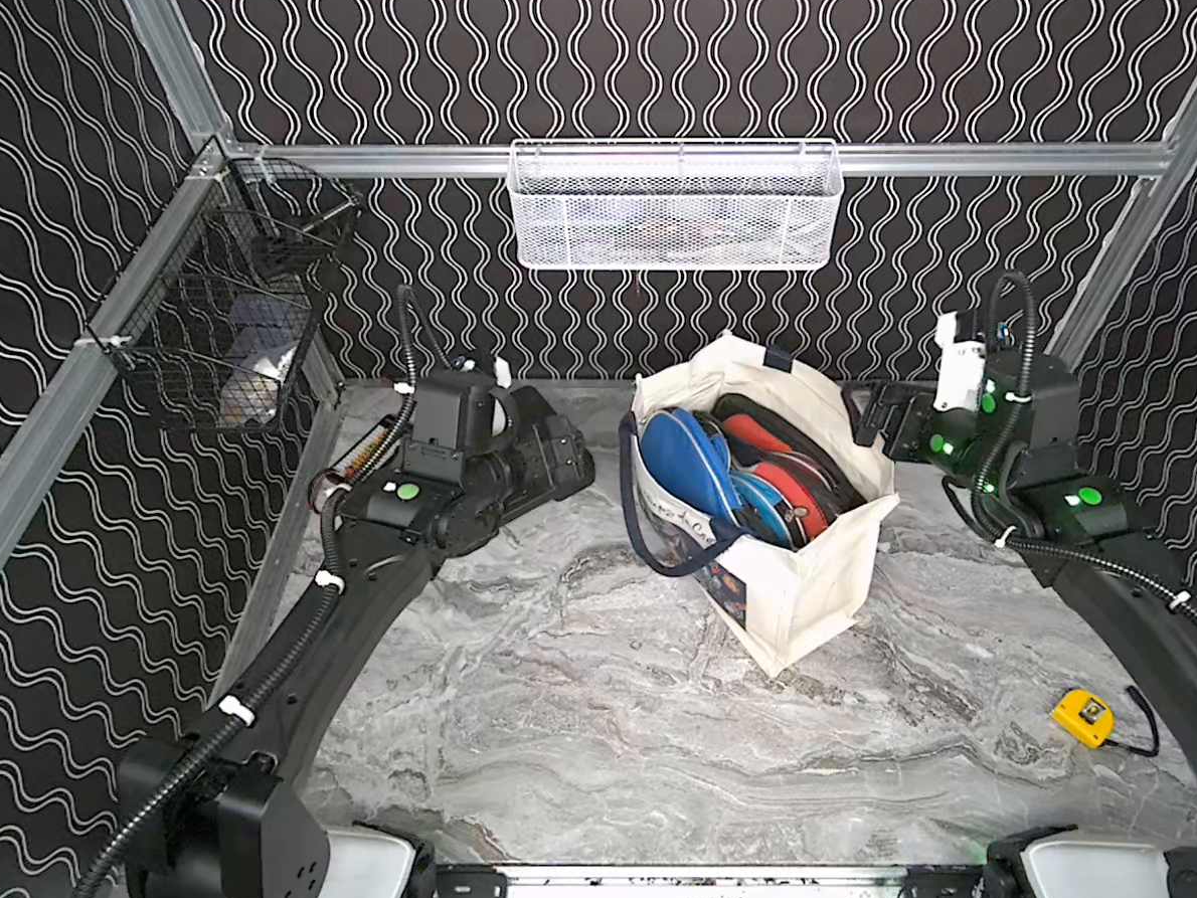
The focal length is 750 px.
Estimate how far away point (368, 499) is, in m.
0.555
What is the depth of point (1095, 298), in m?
1.100
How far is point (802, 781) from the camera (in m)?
0.845
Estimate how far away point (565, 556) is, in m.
1.026
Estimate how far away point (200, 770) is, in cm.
42.1
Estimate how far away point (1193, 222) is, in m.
0.935
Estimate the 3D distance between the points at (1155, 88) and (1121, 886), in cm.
87.7
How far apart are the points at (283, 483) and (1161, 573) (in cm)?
109.7
